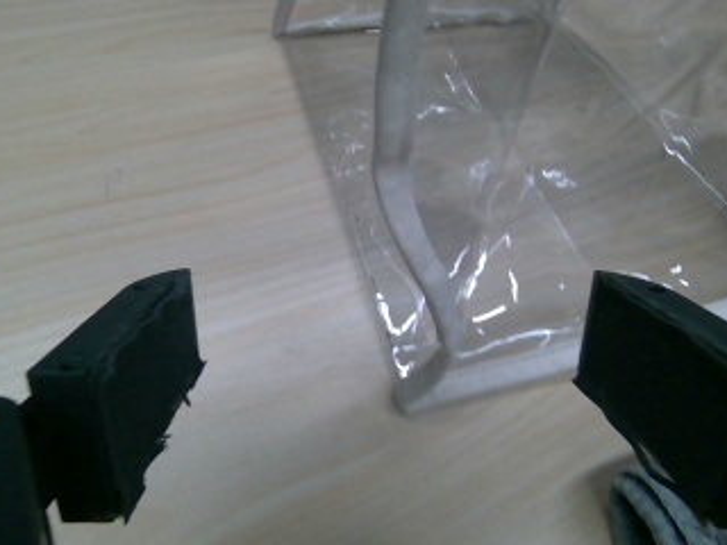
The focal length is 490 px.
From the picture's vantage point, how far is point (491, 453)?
17.0cm

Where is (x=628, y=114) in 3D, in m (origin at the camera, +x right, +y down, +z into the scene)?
(0.158, -0.095, 0.300)

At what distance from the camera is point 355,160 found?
0.811ft

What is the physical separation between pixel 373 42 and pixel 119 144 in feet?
0.561

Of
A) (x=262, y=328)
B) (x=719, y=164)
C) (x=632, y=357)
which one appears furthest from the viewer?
(x=719, y=164)

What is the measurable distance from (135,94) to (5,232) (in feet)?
0.338

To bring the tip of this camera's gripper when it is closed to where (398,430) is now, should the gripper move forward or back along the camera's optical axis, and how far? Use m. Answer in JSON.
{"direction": "forward", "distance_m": 0.057}

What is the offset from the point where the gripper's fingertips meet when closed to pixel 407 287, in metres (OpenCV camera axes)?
(0.013, -0.001, 0.092)

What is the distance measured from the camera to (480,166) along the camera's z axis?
255mm

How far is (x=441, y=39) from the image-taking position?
324 millimetres

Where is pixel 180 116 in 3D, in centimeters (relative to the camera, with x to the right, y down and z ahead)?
(-9.4, -8.0, 25.0)

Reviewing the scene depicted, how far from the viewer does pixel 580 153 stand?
0.272 meters

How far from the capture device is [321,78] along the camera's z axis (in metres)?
0.285

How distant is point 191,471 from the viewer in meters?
0.153

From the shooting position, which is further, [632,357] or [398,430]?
[398,430]

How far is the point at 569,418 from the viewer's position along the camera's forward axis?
182 mm

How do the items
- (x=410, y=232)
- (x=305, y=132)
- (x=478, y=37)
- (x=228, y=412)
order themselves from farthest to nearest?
(x=478, y=37) → (x=305, y=132) → (x=410, y=232) → (x=228, y=412)

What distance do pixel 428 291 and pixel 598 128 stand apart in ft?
0.538

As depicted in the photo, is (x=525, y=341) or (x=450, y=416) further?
(x=525, y=341)

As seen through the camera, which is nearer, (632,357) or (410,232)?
(632,357)

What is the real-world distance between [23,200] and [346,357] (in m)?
0.156

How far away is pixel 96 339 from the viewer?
69 millimetres

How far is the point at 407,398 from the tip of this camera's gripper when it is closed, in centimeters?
7.4

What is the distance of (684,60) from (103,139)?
37.6 cm

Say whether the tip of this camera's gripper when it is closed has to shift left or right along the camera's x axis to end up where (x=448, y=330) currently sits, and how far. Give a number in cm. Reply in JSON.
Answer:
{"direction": "right", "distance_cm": 2.8}

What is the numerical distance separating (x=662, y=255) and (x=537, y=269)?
2.60 inches

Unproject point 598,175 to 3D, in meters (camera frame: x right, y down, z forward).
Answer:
(0.124, -0.051, 0.263)
